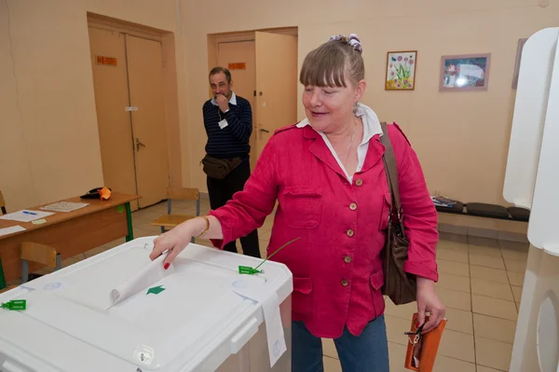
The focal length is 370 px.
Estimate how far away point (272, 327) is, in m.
0.807
